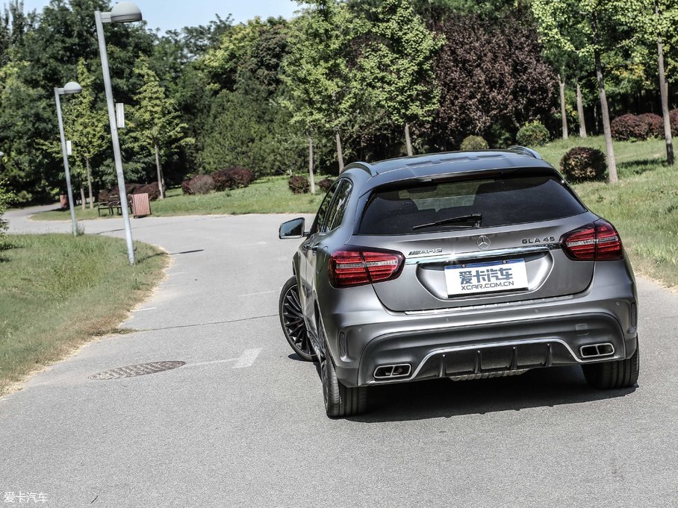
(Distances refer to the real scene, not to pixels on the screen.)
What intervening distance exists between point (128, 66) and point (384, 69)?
38.6 meters

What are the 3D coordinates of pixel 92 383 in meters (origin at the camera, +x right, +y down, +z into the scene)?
(-2.19, 1.15, 7.77)

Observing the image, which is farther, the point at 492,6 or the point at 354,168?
the point at 492,6

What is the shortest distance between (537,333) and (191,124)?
75409mm

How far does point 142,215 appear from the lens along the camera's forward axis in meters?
45.9

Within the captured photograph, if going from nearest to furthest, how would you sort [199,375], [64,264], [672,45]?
[199,375] → [64,264] → [672,45]

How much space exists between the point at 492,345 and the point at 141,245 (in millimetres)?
21112

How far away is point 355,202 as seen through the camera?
18.1 ft

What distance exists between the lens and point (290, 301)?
793 centimetres

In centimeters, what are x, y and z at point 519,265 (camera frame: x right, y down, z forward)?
(104, 6, 504)

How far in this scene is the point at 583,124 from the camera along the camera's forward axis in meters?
54.8

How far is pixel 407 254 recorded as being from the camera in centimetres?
503

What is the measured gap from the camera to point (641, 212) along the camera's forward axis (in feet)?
59.7

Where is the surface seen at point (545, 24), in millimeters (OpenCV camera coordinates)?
(5963, -6642, 25266)

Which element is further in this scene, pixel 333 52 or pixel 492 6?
pixel 492 6

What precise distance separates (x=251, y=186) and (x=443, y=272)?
53488mm

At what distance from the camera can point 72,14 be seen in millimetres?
70875

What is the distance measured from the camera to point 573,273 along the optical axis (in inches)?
200

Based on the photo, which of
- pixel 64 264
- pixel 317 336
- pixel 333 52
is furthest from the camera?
pixel 333 52

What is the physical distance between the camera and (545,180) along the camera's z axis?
17.6ft

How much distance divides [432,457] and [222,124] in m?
63.2

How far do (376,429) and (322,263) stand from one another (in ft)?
3.58

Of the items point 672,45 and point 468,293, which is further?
point 672,45
